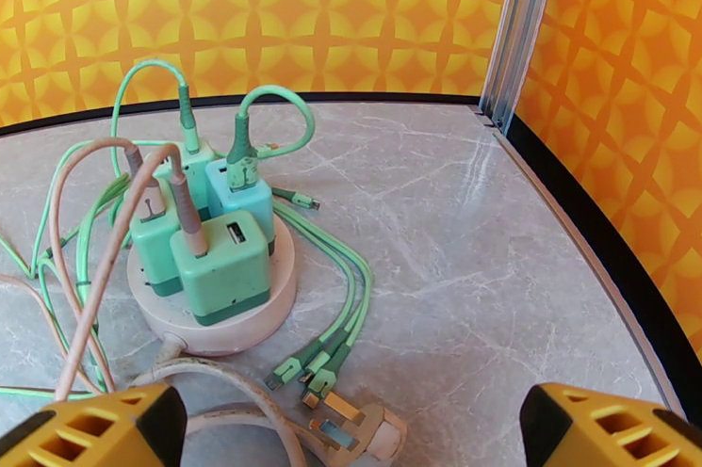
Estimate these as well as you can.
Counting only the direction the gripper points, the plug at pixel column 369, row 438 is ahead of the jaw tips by 2.2 centimetres.
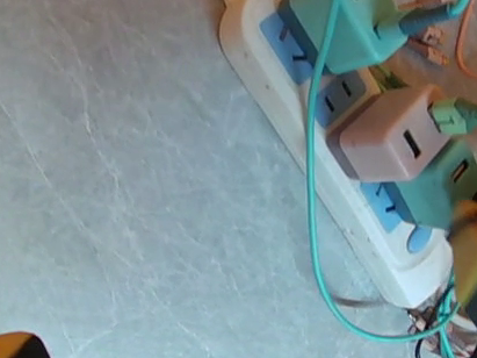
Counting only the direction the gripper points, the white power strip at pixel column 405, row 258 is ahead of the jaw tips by 12.1 centimetres.
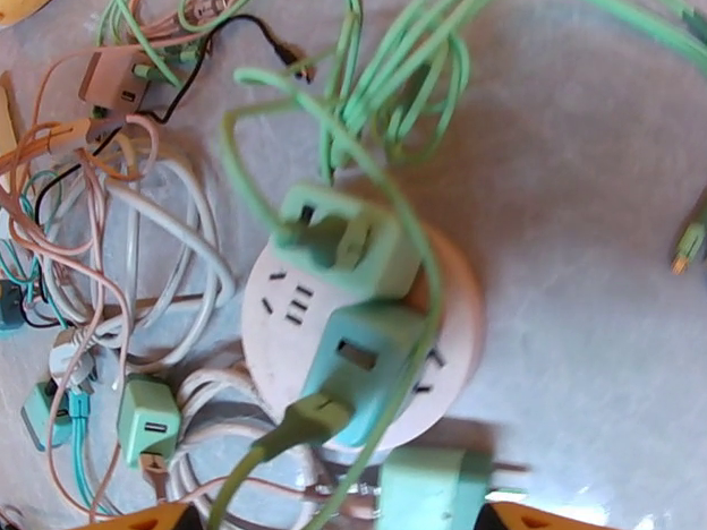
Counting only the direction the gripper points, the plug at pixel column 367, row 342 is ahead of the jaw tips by 5.3 centimetres.
